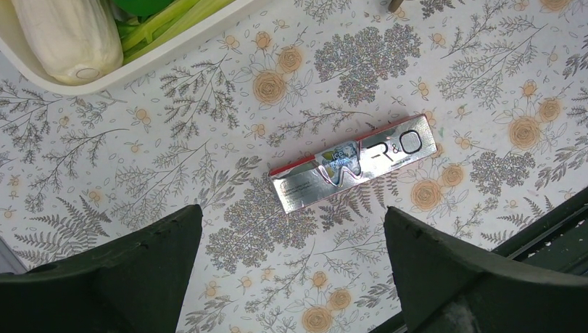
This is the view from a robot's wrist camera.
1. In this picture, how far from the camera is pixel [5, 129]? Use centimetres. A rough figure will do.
about 37 centimetres
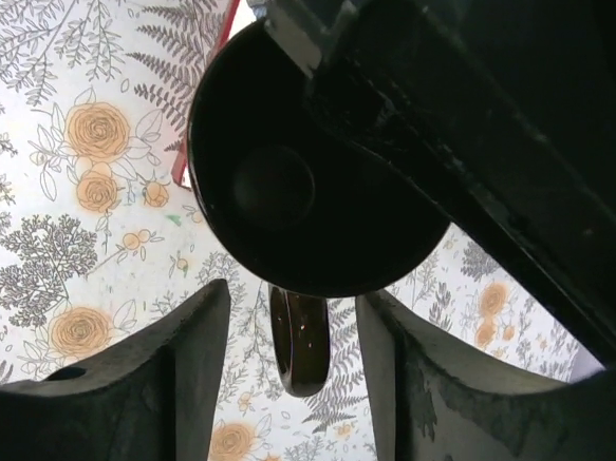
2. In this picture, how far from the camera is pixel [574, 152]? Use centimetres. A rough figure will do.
about 5 centimetres
